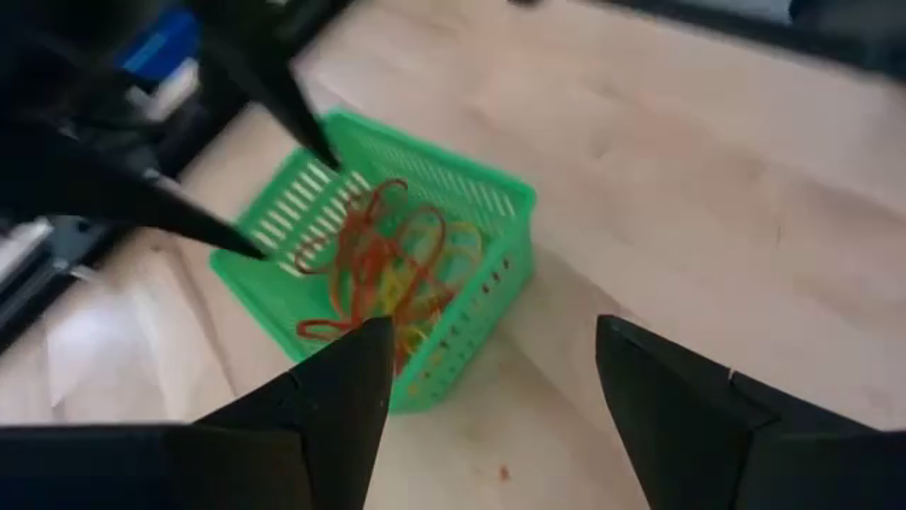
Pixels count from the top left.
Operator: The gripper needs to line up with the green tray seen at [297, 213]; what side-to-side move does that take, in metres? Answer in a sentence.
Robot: The off-center distance of the green tray seen at [297, 213] from the gripper centerline is 0.106 m to the left.
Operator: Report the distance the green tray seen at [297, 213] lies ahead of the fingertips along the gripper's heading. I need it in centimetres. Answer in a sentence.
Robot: The approach-axis offset between the TCP and the green tray seen at [297, 213] is 17.2 cm.
